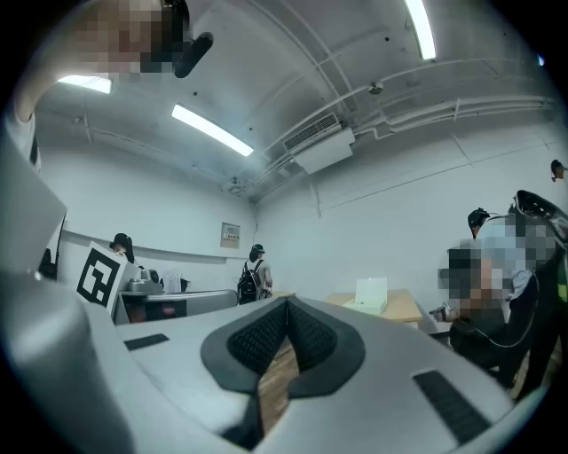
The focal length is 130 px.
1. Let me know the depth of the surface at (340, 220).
211.4 cm.
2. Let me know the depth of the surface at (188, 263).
213.5 cm.
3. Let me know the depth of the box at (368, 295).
114.0 cm.
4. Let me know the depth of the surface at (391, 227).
159.5 cm.
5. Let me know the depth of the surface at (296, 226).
265.7 cm.
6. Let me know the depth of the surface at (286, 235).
278.3 cm.
